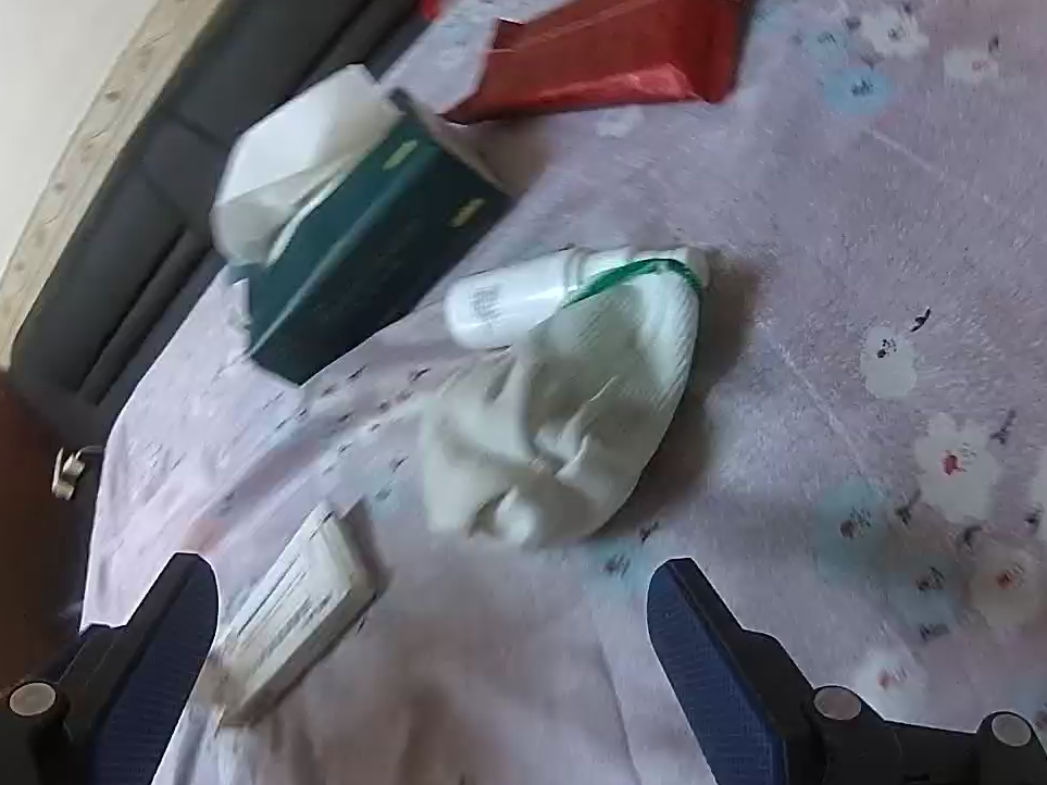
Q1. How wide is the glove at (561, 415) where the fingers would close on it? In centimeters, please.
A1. That'd be about 5.1 cm.

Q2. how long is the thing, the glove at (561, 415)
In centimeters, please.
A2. close to 9.0 cm

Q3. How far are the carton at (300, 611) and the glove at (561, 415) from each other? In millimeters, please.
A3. I'd say 157 mm.

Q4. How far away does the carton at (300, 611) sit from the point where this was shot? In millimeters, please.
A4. 264 mm from the camera.

